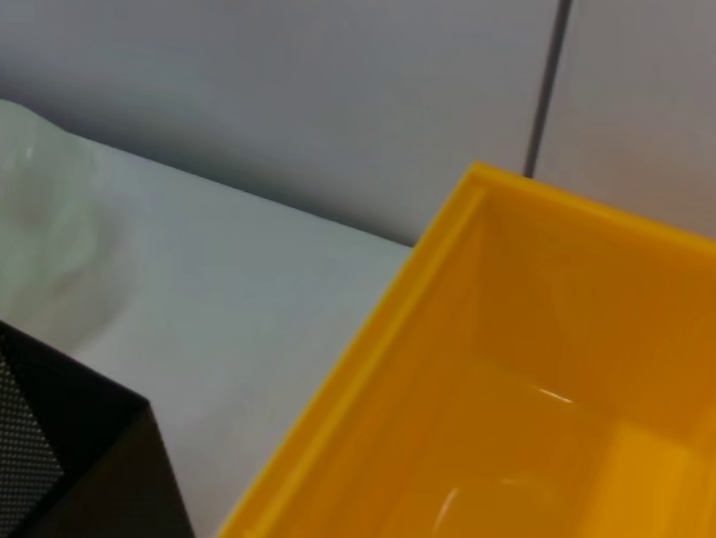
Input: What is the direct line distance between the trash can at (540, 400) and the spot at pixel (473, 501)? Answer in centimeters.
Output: About 6.6 centimeters, straight-line.
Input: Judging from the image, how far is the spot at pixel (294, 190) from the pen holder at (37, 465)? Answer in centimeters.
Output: They're about 23.7 centimeters apart.
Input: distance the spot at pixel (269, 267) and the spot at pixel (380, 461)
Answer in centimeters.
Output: They're about 16.7 centimeters apart.
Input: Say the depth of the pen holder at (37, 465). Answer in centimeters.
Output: About 32.2 centimeters.
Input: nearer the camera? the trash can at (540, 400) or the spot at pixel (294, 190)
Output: The trash can at (540, 400) is the nearer one.
